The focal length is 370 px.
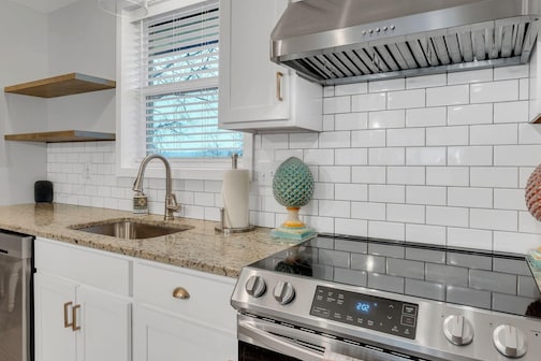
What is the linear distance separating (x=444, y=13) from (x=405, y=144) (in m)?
0.65

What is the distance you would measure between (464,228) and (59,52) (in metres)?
3.18

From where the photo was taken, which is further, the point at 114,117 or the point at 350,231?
the point at 114,117

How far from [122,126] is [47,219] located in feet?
2.43

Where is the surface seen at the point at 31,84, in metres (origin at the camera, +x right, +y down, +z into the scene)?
(-1.70, -0.69, 2.63)

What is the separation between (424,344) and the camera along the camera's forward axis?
0.88 m

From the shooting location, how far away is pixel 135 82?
8.37ft

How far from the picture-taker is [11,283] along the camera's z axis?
2015mm

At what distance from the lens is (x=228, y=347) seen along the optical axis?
1277 millimetres

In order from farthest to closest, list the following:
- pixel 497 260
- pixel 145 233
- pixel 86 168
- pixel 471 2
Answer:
pixel 86 168 > pixel 145 233 > pixel 497 260 > pixel 471 2

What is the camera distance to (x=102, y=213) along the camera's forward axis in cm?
250

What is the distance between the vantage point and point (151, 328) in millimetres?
1481

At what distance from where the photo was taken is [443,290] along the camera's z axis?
1012 mm

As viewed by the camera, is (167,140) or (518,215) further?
(167,140)

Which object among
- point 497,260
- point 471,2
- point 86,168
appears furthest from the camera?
point 86,168

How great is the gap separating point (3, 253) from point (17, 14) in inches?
77.9

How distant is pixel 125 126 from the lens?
99.9 inches

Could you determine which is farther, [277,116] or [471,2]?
[277,116]

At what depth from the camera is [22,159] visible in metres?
2.98

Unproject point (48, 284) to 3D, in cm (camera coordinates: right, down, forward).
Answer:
(-110, 51, 188)

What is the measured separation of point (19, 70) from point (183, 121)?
1.61m

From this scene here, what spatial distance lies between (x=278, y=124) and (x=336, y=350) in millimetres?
889

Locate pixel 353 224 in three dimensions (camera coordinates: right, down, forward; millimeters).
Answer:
(377, 195, 1686)
